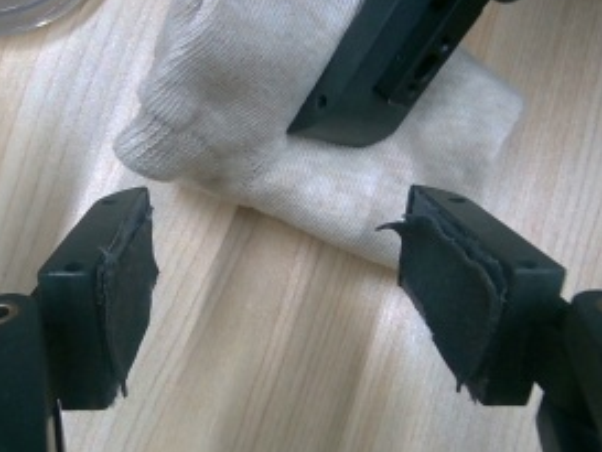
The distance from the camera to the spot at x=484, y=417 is 12.4 centimetres.
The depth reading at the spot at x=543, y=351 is 6.6 centimetres.
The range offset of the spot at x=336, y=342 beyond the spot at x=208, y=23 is 3.9 centimetres.
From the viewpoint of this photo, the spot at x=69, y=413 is 11.6 centimetres away.
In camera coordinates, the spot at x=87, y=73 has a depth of 13.7 centimetres.
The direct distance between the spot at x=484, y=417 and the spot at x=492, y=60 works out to 9.9 centimetres.
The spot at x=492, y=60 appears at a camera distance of 14.6 centimetres.
